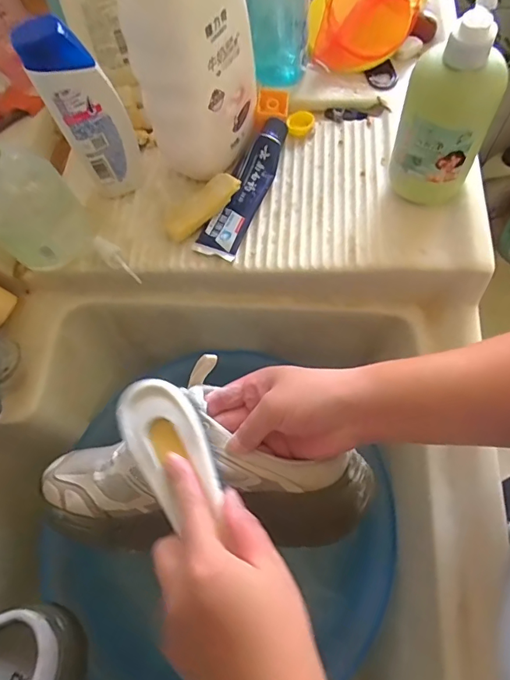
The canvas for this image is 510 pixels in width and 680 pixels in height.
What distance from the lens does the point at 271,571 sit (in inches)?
10.23

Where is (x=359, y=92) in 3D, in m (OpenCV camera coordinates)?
(0.115, -0.273, 0.500)

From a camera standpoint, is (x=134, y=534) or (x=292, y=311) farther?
(x=292, y=311)

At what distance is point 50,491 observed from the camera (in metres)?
0.380

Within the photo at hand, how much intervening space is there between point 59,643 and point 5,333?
28.6 centimetres

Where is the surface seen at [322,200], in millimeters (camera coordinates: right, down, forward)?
(68, -139, 452)

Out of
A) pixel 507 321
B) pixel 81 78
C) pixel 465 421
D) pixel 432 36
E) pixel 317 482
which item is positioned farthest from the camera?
pixel 507 321

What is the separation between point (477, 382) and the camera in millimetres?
291

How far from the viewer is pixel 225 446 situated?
338 mm

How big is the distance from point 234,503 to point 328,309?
9.33 inches

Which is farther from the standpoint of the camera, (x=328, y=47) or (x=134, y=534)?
(x=328, y=47)

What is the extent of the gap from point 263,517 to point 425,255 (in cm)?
26.6

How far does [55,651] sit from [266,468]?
0.208 metres

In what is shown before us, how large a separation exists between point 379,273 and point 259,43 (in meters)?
0.280

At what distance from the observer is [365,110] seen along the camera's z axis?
50.2cm

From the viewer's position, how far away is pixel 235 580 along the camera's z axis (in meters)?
0.247

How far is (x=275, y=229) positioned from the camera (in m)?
0.447

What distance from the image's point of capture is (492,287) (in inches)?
60.27

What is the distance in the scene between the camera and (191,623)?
237mm

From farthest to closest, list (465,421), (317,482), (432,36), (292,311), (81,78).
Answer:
(432,36)
(292,311)
(81,78)
(317,482)
(465,421)

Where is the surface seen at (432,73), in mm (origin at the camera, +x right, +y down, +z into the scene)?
(130, -195, 332)

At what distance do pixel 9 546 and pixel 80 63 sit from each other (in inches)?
19.43

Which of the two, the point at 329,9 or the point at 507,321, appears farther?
the point at 507,321
